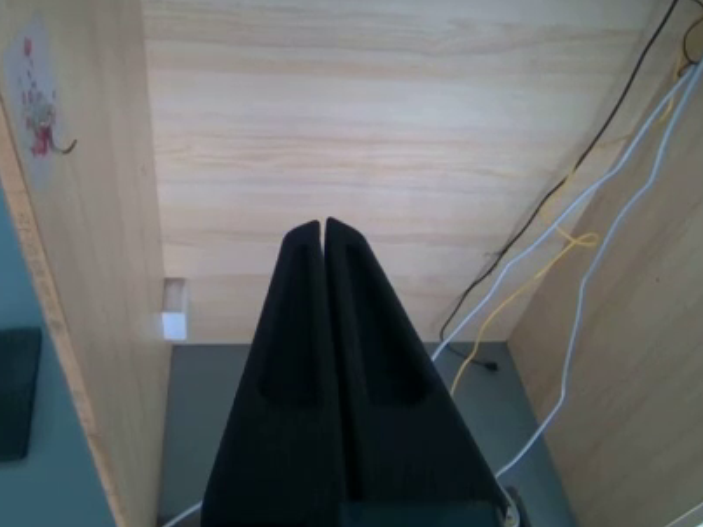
So how far away from us is the under-counter panel at (334, 112) in this picture in cm? Number only. 83.1
Tell me the distance from the camera to the spot at pixel (581, 299). [cm] Number only. 105.8
please estimate depth for the spot at pixel (23, 6)
[cm] Number only. 28.2
camera to the spot at pixel (571, 222) distance pls
[cm] Number only. 106.2
How far back from the lens is the spot at pixel (54, 445) in cm? Number only. 94.6
